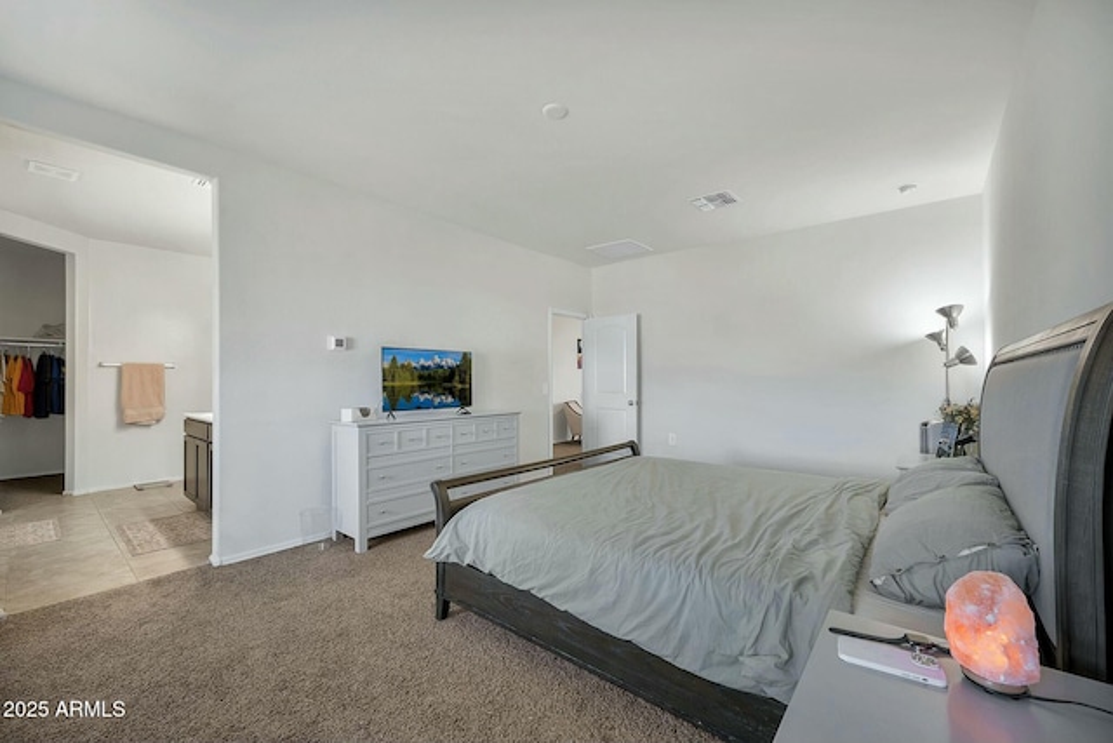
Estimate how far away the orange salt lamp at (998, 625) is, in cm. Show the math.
Edges: (992, 571), (992, 690)
Physical span ≈ 20.5 cm
Span in pixels = 690 - 571 = 119 px
Focal length ≈ 470 px
Distance from the camera = focal length × physical span / span in pixels = 470 × 20.5 / 119 = 81.0 cm
